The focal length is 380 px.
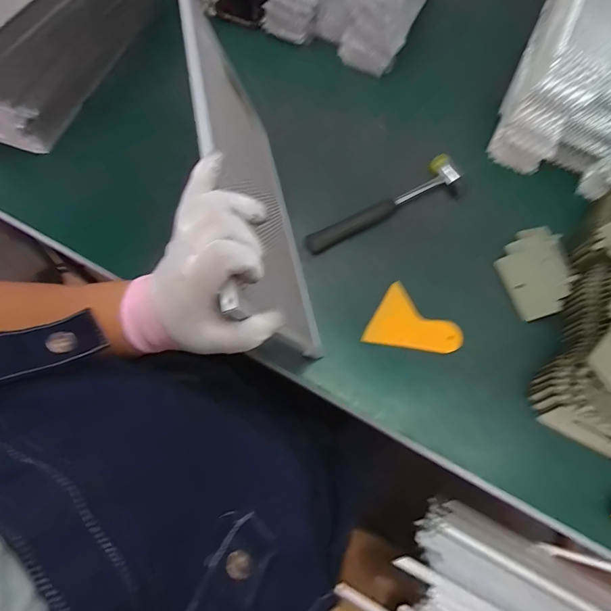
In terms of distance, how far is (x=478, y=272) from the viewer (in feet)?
1.78

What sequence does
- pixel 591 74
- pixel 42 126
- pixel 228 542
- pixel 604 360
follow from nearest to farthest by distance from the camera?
pixel 228 542, pixel 604 360, pixel 591 74, pixel 42 126

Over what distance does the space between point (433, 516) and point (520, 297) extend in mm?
315

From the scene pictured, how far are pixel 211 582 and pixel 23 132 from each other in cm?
56.1

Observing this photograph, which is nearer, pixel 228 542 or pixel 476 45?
pixel 228 542

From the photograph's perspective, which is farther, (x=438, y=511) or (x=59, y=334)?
(x=438, y=511)

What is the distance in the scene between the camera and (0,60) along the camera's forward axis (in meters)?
0.44

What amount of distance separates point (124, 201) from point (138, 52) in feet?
0.82

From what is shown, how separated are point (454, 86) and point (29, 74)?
85.3cm

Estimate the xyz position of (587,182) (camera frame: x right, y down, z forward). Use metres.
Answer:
(0.394, -0.171, 0.533)

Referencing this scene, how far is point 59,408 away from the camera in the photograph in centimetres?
21.6

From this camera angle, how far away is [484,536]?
1.610ft

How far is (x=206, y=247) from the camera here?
24.4cm

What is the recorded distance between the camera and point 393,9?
519 mm

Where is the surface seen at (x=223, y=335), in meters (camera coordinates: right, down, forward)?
(-0.058, 0.021, 0.269)

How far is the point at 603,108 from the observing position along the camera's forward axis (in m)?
0.48

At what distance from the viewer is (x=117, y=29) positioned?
562 mm

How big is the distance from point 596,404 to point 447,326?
0.16 meters

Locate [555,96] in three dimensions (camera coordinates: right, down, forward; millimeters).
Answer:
(301, -252, 460)

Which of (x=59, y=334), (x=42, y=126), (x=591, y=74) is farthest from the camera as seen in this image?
(x=42, y=126)

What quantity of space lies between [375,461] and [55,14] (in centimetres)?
73.1

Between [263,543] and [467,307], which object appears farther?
[467,307]

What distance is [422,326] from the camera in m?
0.45
